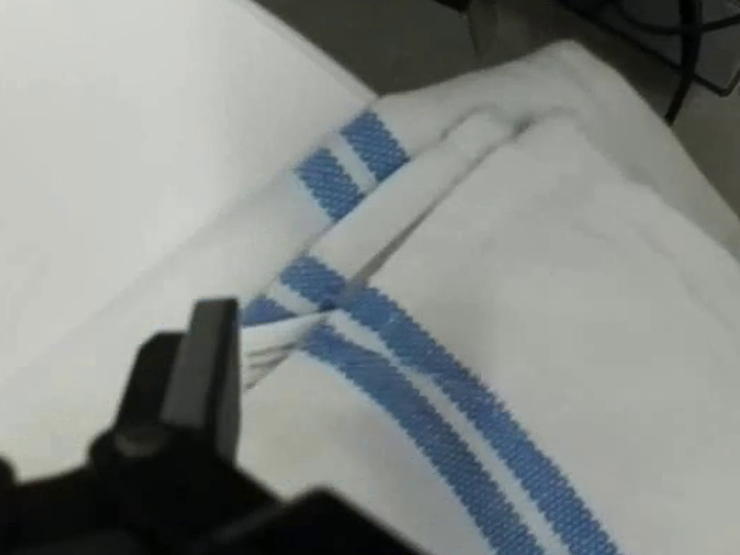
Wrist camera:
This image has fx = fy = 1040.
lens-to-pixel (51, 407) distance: 28 cm
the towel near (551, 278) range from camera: 26 cm
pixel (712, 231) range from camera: 25 cm
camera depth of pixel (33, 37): 27 cm
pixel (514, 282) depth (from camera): 26 cm
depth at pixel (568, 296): 26 cm
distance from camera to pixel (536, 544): 27 cm
